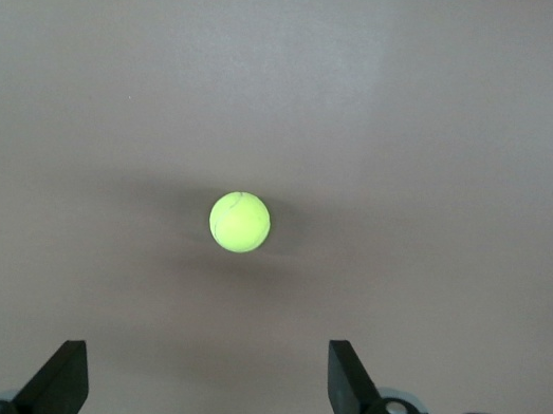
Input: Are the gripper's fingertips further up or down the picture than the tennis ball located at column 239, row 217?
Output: down
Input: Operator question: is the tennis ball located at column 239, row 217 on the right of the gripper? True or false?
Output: true
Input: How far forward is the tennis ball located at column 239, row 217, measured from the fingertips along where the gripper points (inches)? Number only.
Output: 10.5
